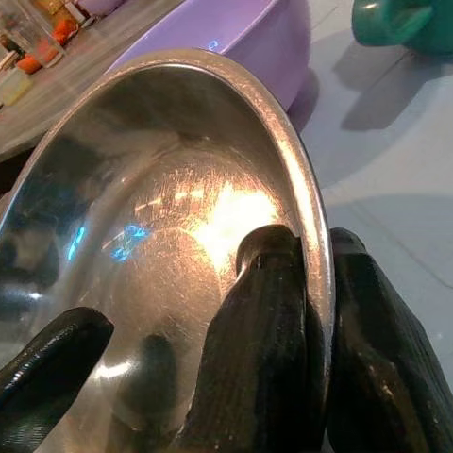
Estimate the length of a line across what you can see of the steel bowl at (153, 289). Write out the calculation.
Physical size ≈ 11.6 cm
Edge pixels: (153, 54), (153, 419)
Size in pixels = 419 − 54 = 365 px
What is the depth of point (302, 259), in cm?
7.5
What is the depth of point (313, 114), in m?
0.20
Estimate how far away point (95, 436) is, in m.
0.13
